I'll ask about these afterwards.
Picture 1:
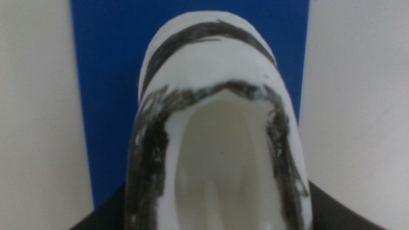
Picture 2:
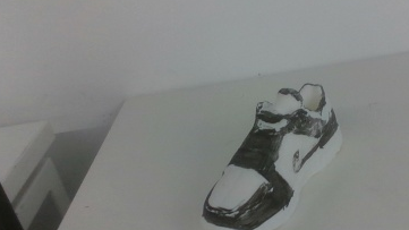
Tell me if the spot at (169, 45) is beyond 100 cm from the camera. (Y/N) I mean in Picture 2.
N

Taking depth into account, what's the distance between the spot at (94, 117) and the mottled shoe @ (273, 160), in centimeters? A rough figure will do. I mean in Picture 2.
39 cm

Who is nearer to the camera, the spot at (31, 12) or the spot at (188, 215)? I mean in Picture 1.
the spot at (188, 215)

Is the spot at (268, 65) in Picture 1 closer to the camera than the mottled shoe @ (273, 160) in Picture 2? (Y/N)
Y

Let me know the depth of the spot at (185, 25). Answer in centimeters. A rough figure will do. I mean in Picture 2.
63 cm

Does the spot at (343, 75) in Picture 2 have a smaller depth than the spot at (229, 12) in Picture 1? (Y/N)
N

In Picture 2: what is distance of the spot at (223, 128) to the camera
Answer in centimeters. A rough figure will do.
55 cm

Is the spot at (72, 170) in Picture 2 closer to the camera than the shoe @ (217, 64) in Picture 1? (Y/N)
N

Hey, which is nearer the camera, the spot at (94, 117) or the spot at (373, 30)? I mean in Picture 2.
the spot at (373, 30)

